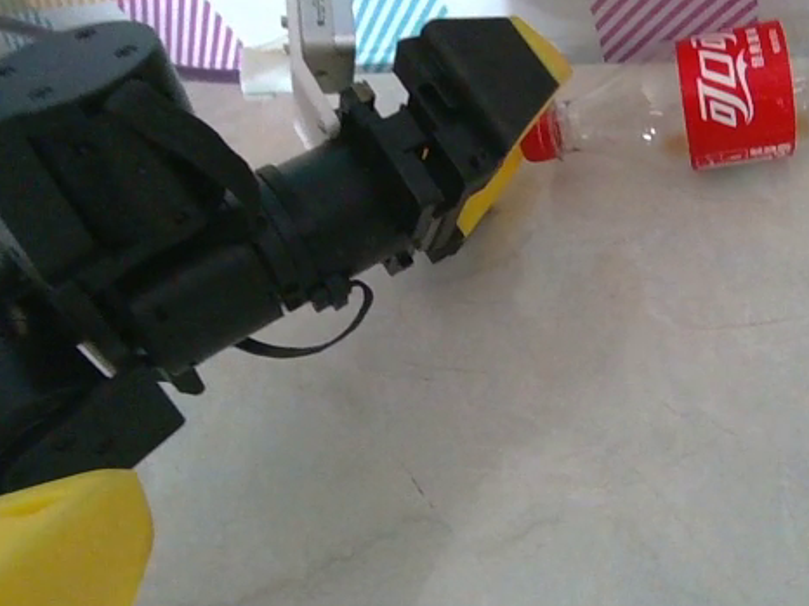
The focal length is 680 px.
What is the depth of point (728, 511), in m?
0.268
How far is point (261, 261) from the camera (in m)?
0.245
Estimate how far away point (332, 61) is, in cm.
29.1
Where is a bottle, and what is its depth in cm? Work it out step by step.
Pixel: (749, 94)
Edge pixels: (769, 21), (791, 153)
Span in the image = √((791 − 769)² + (153 − 21)²) = 134 px
Real span ≈ 5.9 cm
Depth = focal length × real span ÷ span in the image = 680 × 5.9 ÷ 134 = 29.9 cm
